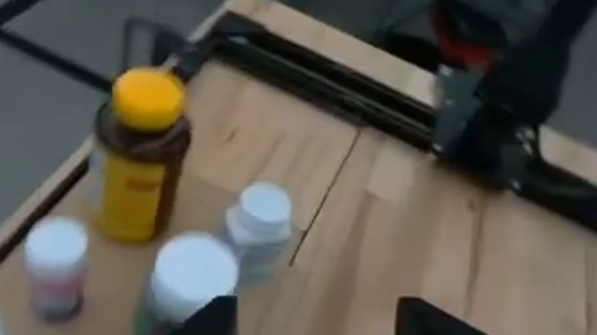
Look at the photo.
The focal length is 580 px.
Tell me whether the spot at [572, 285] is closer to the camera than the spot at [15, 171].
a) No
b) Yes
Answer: b
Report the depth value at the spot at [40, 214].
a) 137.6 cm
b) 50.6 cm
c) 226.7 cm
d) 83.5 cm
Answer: b
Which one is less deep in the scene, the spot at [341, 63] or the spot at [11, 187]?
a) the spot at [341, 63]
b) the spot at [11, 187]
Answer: a
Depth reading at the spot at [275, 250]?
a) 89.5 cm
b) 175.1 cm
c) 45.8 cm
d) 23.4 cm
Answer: c
